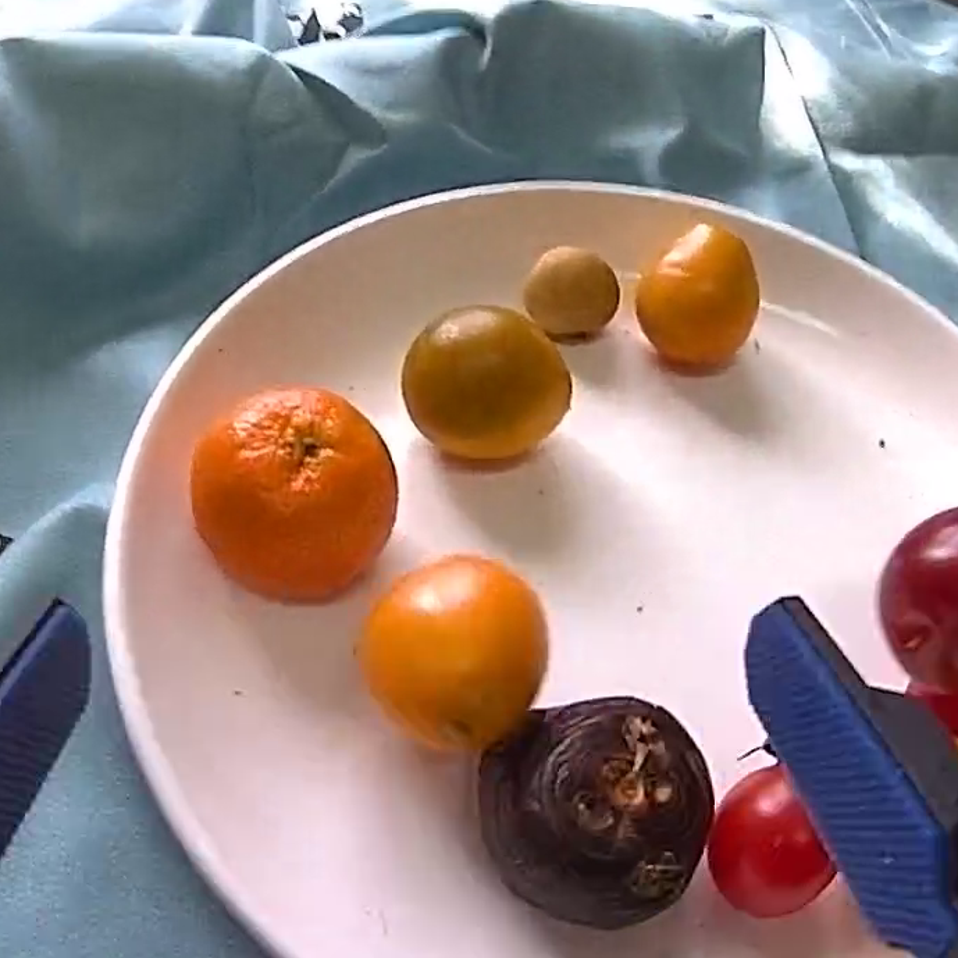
Does nudging the yellow fruit at (480, 376) on its left side, as the camera sees it, move it closer or farther, relative to the round orange at (294, 481)?
Answer: farther
If a robot that mixes up left and right were told to grab the one on the right in this view, which of the round orange at (294, 481) or the yellow fruit at (480, 376) would it grab?
Answer: the round orange
